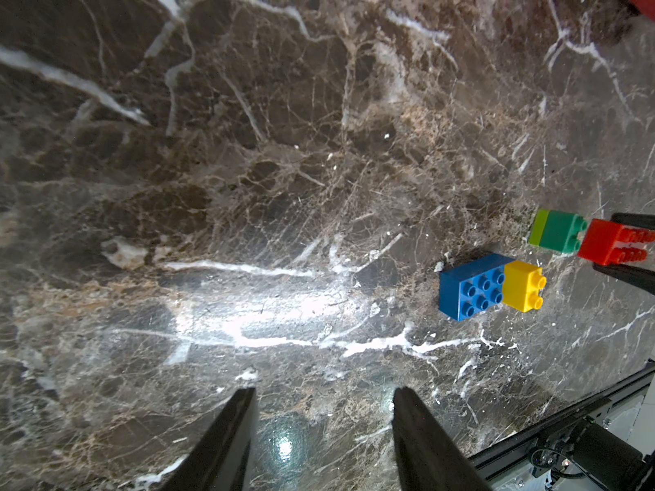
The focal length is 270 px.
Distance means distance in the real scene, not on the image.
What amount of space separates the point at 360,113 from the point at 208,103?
0.081m

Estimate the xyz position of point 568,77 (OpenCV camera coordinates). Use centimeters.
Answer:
(19.9, -13.0, 23.0)

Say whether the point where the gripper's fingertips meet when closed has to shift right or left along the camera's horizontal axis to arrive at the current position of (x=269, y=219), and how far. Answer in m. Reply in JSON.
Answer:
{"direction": "left", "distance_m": 0.030}

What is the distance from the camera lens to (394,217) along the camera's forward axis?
186 mm

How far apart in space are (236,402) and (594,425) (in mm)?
572

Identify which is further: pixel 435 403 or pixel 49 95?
pixel 435 403

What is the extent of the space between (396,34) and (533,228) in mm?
208

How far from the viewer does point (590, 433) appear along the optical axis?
0.406 metres

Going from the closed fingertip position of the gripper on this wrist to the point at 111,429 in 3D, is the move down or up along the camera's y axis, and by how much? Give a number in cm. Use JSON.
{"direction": "down", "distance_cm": 3.8}

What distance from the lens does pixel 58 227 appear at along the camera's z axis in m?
0.111

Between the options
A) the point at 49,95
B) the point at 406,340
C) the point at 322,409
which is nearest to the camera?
the point at 49,95

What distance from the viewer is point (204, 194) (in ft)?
0.433

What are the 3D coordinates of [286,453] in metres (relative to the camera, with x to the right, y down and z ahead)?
(-0.029, 0.139, 0.195)

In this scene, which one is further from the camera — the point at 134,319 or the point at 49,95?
the point at 134,319

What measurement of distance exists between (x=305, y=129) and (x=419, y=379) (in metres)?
0.212

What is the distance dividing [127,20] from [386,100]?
0.414 ft

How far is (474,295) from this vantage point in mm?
207

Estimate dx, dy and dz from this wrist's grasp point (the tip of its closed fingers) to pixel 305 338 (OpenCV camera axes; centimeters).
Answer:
(-1.3, 0.6, 8.3)

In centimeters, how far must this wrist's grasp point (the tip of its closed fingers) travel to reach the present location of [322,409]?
12.1

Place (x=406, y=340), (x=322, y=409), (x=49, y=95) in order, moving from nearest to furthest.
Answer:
(x=49, y=95) < (x=322, y=409) < (x=406, y=340)

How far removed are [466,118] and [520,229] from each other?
0.390ft

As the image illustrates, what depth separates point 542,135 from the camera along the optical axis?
0.233 m

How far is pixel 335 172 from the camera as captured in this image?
0.160 meters

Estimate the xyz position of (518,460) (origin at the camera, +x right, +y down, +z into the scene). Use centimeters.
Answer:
(26.0, 27.5, 37.6)

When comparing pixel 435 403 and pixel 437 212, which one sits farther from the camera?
pixel 435 403

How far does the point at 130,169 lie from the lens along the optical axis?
4.62 inches

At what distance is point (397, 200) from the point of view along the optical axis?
18.3 cm
